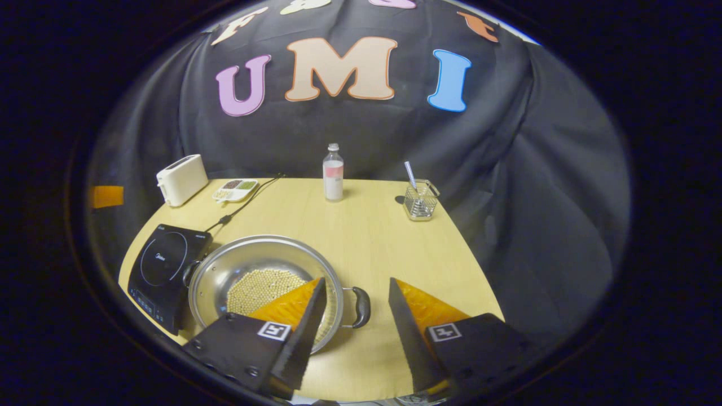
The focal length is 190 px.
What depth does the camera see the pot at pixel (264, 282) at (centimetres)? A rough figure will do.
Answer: around 29 cm
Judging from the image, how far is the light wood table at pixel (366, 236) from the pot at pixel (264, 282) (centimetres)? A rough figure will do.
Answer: around 27 cm
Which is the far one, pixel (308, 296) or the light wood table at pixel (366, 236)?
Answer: the light wood table at pixel (366, 236)
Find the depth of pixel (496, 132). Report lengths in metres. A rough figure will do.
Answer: around 0.53 m
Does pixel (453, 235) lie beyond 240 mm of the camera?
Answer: yes
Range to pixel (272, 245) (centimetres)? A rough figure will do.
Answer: around 30 cm
